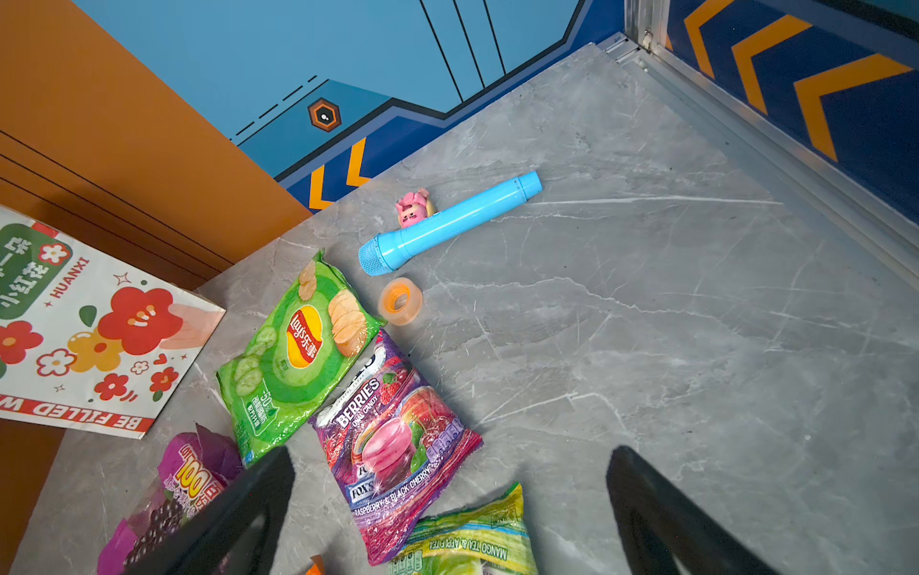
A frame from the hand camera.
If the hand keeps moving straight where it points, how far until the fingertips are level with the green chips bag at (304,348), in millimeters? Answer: 273 mm.
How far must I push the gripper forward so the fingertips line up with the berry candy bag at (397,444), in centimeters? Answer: 13.7 cm.
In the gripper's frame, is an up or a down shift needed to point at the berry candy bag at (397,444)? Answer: Down.
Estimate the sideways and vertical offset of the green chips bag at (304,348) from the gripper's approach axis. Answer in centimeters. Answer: Left by 18.1 cm and down by 17.4 cm.
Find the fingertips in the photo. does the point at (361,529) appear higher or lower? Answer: Lower.
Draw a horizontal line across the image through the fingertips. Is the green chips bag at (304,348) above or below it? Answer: Above.
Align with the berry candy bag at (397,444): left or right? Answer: Left.
